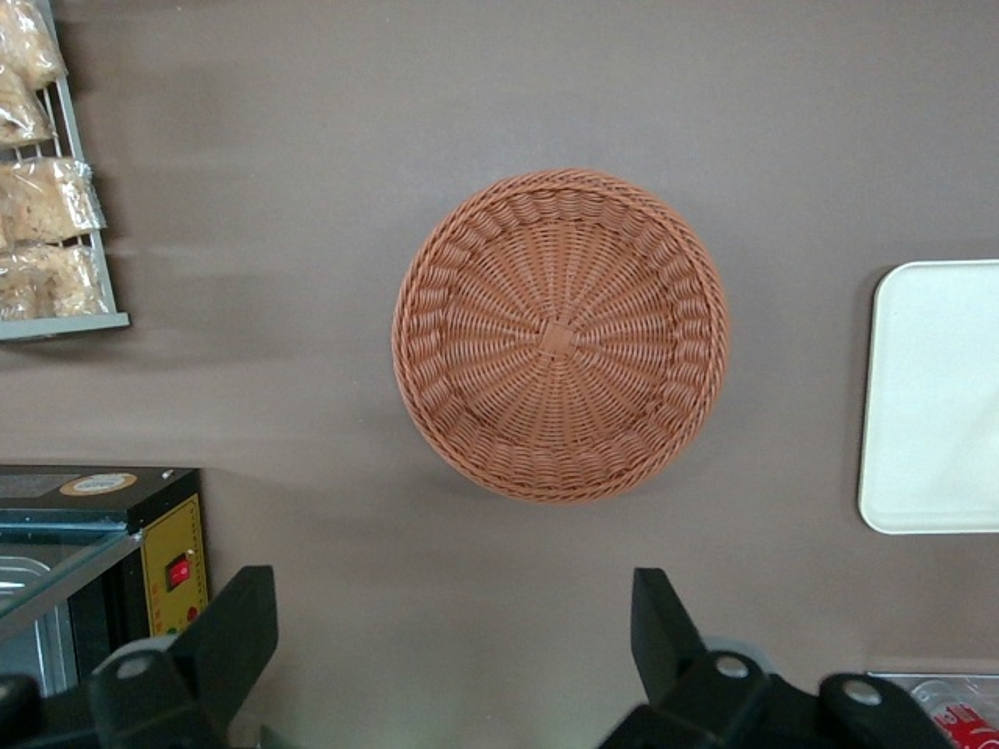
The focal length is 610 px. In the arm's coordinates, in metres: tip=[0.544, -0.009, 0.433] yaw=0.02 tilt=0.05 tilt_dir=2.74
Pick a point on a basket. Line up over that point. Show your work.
Basket: at (559, 328)
Spot straight below the gripper: (510, 374)
Offset right in the image: about 0.046 m
Offset up in the image: about 0.043 m
Image right, in the arm's axes = (cos(yaw), sin(yaw)) = (cos(0.02), sin(0.02)) = (1.000, 0.020)
Image up, in the arm's axes = (-sin(yaw), cos(yaw)) = (-0.020, 1.000)
Move = offset right * image right + offset up * image up = 0.046 * (1.000, 0.020) + 0.043 * (-0.020, 1.000) = (0.045, 0.044) m
New position = tip + move = (0.544, -0.009) + (0.045, 0.044) = (0.589, 0.035) m
Length of the move = sqrt(0.045^2 + 0.044^2) = 0.063 m
Lined up to begin with (within 0.02 m)? 0.063 >= 0.02, so no
